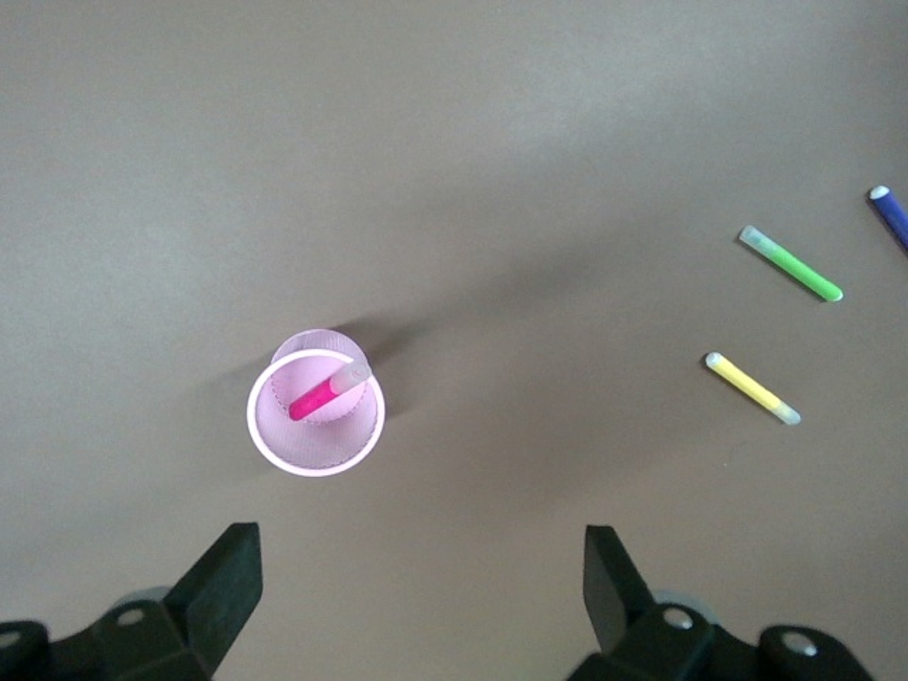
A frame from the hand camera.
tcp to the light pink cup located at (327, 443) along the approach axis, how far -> 25.8 cm
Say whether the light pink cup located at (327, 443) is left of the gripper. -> Yes
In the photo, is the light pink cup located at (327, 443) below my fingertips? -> No
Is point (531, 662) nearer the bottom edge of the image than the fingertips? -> Yes
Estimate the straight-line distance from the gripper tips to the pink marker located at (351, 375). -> 20.8 cm
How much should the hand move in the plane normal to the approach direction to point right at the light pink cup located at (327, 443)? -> Left 9.1 cm and down 3.5 cm
